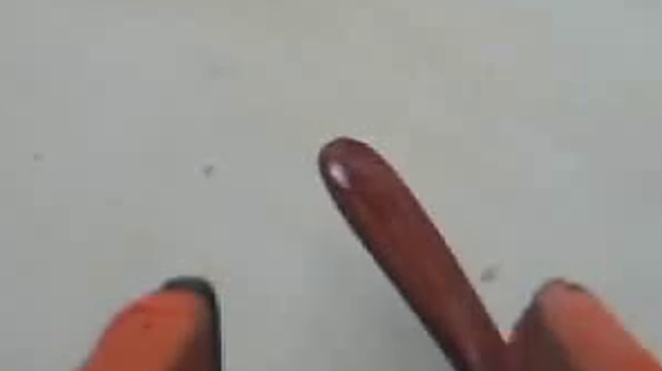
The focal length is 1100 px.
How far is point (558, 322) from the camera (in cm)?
10.5
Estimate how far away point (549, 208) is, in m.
0.317
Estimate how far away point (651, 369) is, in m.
0.097
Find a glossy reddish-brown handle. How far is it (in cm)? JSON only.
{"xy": [376, 200], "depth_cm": 22.0}
